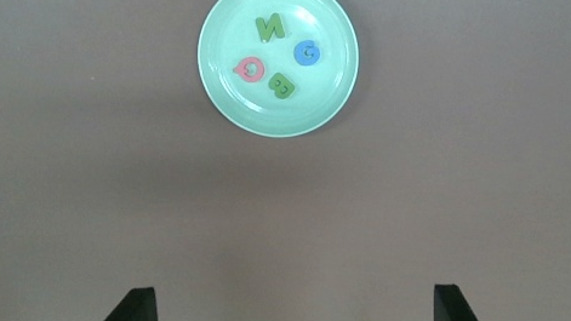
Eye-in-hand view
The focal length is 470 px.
Are the gripper and the mint plate at pixel [327, 91] aligned to within 0.03m? Answer in JSON.
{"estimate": false}

With 0.7m more along my pointing direction, would I still be short of the mint plate at pixel [327, 91]? Answer in JSON.
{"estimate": false}

